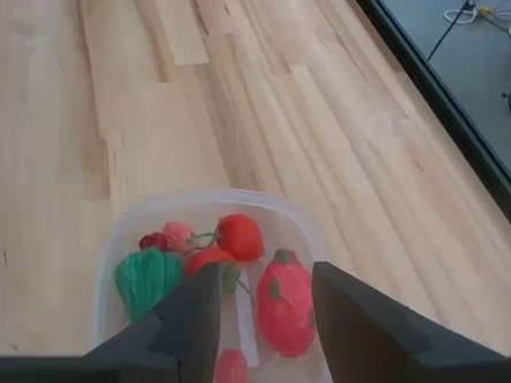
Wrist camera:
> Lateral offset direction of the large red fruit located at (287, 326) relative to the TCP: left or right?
The large red fruit located at (287, 326)? right.
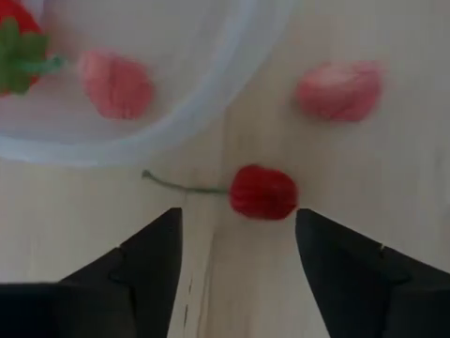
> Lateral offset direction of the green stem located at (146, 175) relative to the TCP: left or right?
The green stem located at (146, 175)? left.
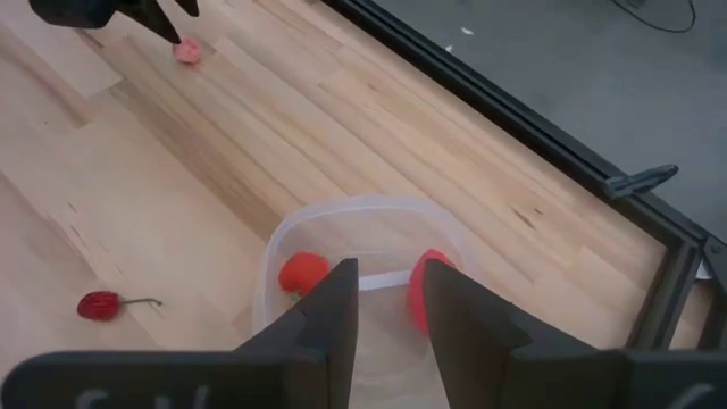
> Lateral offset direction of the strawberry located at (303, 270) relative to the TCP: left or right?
The strawberry located at (303, 270)? left.
